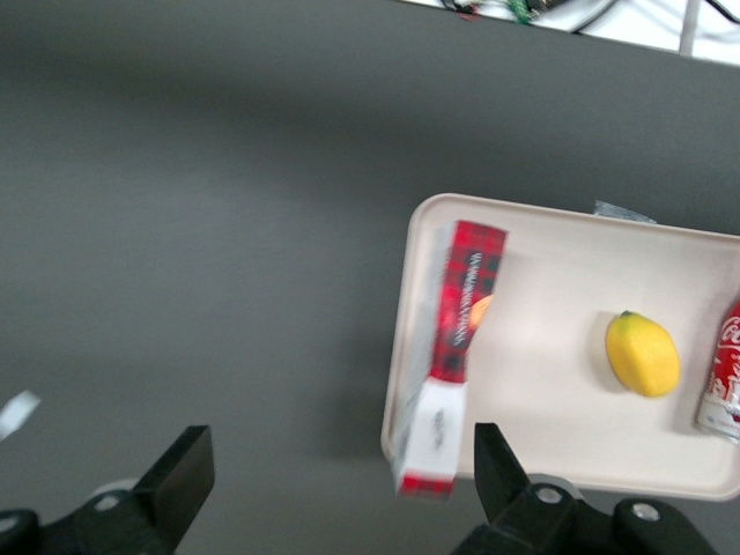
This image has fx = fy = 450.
What is the distance between the camera and the spot at pixel (120, 461)?
a) 1.465 m b) 0.418 m c) 0.783 m d) 0.223 m
b) 0.418 m
Work out how much farther the spot at pixel (718, 419) lies from the camera than the spot at pixel (460, 406) does.
a) 0.094 m b) 0.054 m
a) 0.094 m
Where along the depth axis is the spot at pixel (533, 310), counting from the camera?
a) 0.909 m b) 0.212 m c) 0.439 m d) 0.102 m
c) 0.439 m
What distance is the spot at pixel (91, 480) from the camera at?
a) 0.417 m b) 0.281 m c) 0.618 m d) 0.189 m
a) 0.417 m
Let me know the depth of the spot at pixel (548, 88).
a) 0.900 m b) 1.886 m c) 0.429 m
c) 0.429 m
